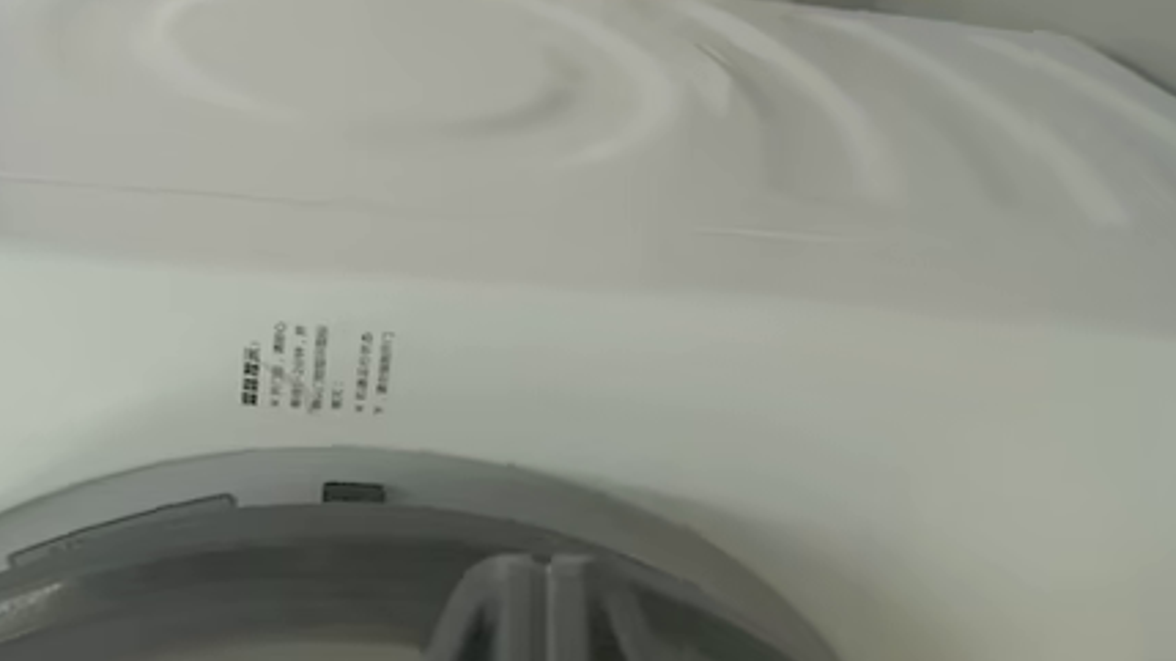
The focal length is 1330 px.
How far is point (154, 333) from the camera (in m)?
0.390
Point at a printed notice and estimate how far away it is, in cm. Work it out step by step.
Position in the image: (319, 363)
Opposite edges: (239, 368), (393, 368)
Size in the image = 393 - 239 = 154 px
Actual size ≈ 4.6 cm
Distance = focal length · actual size / size in the image = 1330 · 4.6 / 154 = 39.7 cm
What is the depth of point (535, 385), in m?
0.409
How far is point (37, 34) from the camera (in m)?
0.520
